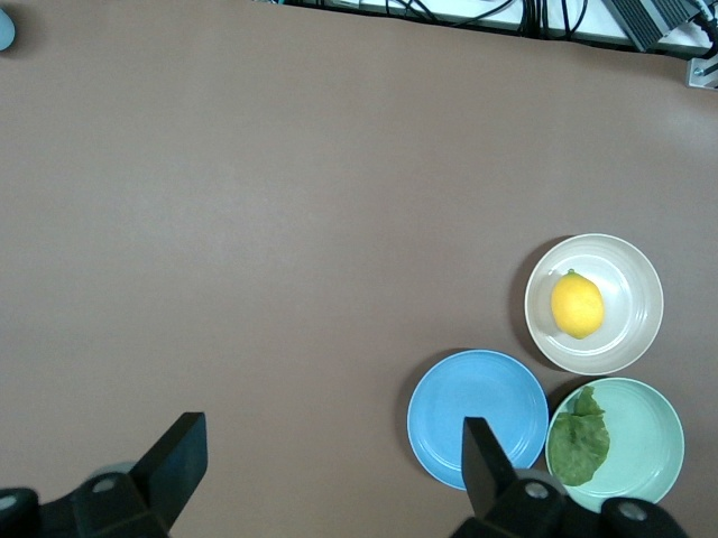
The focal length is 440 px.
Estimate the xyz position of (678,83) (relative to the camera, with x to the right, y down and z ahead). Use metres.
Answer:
(0.460, -0.278, 0.629)

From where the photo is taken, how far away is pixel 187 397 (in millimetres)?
614

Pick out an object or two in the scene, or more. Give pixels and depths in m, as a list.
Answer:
- cream plate [628, 280]: 0.618 m
- lemon [576, 304]: 0.570 m
- mint plate [646, 442]: 0.624 m
- lettuce [578, 439]: 0.612 m

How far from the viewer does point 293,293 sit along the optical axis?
61.6 centimetres

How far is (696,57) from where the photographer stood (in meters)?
0.627

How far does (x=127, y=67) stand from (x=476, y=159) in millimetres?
511

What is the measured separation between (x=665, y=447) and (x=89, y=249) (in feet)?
2.849

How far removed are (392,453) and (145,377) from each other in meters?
0.367

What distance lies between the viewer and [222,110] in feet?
2.006

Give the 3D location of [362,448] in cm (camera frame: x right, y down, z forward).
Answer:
(0.1, 25.1, 62.1)

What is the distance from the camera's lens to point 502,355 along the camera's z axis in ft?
1.973

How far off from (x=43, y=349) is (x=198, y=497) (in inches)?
11.93

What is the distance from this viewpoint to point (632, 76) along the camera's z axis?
2.058 ft

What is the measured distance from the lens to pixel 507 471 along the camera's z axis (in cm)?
11.6

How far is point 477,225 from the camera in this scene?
62.3cm
